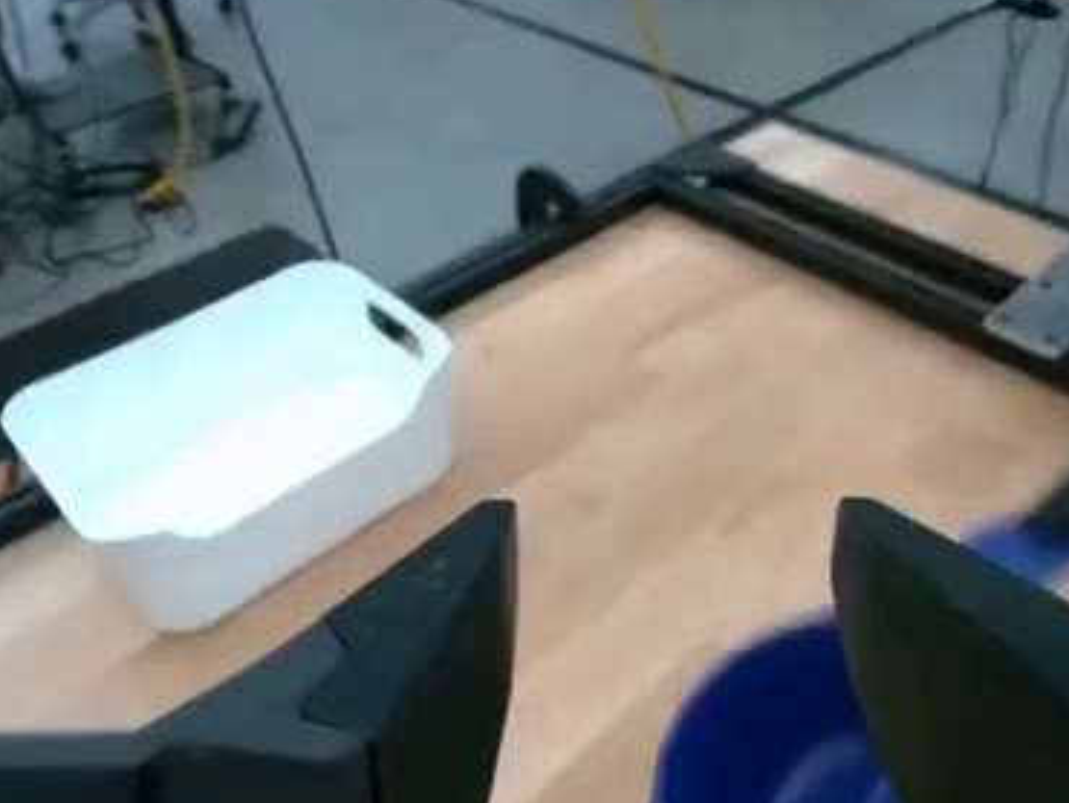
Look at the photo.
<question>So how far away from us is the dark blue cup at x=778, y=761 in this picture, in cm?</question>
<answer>26.1 centimetres.</answer>
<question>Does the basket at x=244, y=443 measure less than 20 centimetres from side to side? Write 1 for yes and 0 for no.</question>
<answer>1</answer>
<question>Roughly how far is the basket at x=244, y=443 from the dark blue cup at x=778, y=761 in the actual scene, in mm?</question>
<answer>380 millimetres.</answer>
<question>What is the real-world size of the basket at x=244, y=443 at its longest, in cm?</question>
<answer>21.1 centimetres.</answer>
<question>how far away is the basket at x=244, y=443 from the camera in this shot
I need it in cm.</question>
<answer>53.5 centimetres.</answer>
